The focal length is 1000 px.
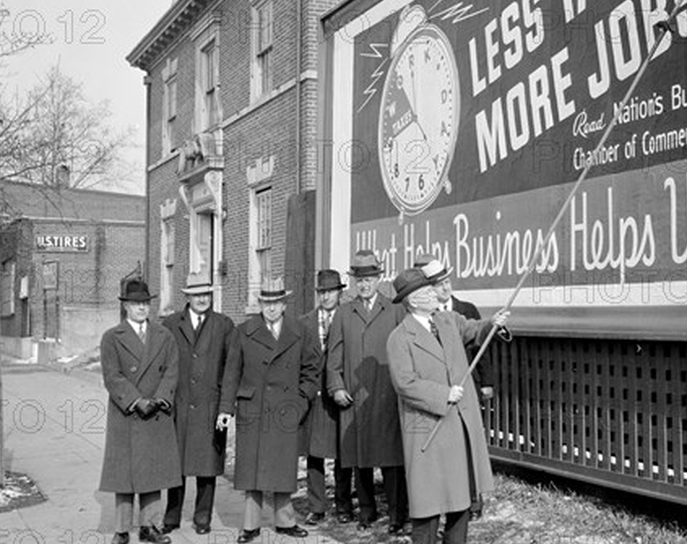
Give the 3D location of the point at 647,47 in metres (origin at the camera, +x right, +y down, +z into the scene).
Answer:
(1.87, -1.38, 6.13)

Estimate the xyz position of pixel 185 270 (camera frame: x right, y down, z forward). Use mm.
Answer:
(-3404, -36, 21790)

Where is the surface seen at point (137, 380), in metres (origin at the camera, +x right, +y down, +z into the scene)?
(-1.48, 0.78, 7.26)

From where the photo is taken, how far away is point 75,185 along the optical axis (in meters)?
48.7

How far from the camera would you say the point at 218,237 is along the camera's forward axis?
19573mm

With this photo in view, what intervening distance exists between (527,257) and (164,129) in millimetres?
17466

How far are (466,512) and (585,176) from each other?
2.30 meters

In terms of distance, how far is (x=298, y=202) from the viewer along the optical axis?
12.7 m

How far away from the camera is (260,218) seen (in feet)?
58.5

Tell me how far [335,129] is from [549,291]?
4.62 metres

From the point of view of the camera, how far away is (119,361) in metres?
7.24

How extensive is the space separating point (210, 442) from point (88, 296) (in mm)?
32450

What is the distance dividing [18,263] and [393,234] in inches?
1325

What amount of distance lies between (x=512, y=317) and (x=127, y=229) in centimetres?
3451

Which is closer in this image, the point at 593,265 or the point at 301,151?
the point at 593,265

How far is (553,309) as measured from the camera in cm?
699

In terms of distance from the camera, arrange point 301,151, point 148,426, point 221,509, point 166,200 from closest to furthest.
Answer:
point 148,426 → point 221,509 → point 301,151 → point 166,200

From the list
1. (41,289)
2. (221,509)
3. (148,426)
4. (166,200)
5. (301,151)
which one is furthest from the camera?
(41,289)

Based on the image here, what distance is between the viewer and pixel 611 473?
255 inches

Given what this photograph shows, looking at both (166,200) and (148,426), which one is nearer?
(148,426)

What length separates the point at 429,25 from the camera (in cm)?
896

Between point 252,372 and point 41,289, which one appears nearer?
point 252,372

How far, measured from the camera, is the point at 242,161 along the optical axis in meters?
18.4
